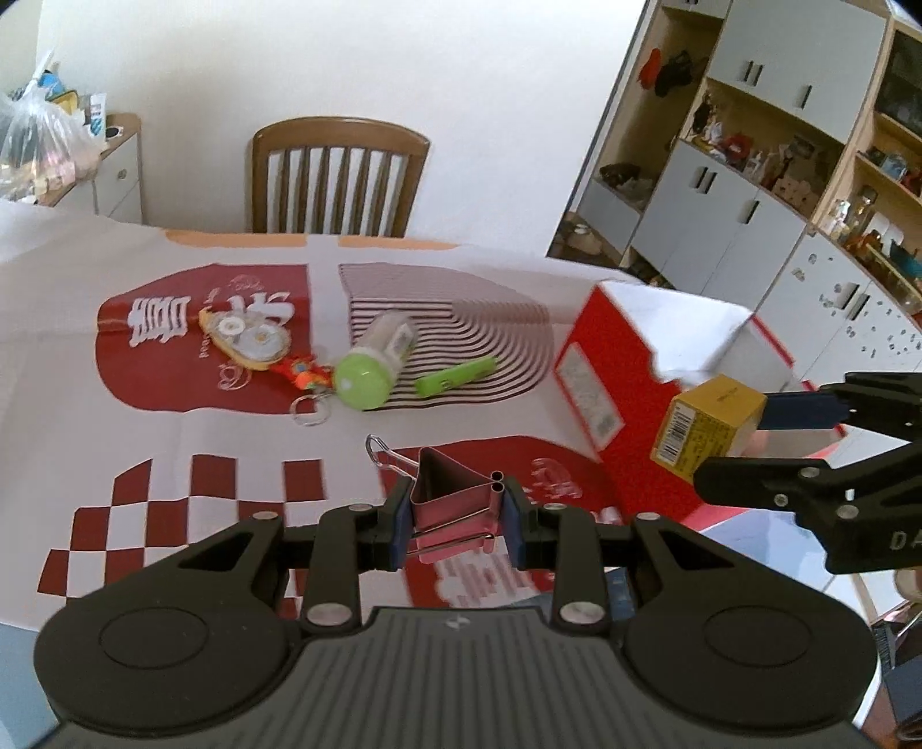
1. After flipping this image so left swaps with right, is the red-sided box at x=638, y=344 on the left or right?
left
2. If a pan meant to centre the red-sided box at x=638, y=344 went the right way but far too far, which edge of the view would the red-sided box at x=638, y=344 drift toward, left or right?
left
